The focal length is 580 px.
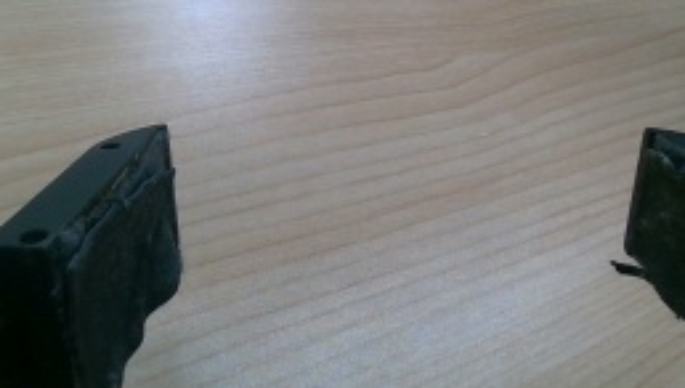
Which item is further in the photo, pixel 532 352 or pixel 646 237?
pixel 532 352

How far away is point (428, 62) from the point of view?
194 millimetres

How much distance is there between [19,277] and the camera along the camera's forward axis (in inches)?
2.47

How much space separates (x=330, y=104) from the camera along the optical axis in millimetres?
171

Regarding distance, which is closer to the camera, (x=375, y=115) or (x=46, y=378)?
(x=46, y=378)

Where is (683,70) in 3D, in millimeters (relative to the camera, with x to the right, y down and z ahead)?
(136, -49, 225)

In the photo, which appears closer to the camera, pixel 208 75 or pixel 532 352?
pixel 532 352

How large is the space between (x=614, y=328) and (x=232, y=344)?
0.09 meters

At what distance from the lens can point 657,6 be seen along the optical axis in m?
0.26

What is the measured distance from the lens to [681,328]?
0.480 ft

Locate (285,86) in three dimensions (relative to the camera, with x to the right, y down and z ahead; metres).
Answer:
(-0.017, -0.033, 0.173)

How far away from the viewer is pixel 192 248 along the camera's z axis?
0.13m

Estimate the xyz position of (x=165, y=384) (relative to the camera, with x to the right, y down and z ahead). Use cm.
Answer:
(-3.4, 3.6, 11.4)

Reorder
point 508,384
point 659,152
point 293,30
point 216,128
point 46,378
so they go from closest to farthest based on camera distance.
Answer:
1. point 46,378
2. point 659,152
3. point 508,384
4. point 216,128
5. point 293,30

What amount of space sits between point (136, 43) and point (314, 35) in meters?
0.06

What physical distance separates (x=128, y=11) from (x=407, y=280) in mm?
122

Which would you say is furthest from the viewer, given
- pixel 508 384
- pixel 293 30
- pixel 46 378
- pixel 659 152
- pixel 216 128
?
pixel 293 30

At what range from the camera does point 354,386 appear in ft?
0.40

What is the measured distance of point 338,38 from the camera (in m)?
0.19

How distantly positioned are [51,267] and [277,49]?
13.3cm

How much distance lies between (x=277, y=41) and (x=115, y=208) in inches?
4.86

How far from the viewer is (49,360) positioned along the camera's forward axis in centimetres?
6.7
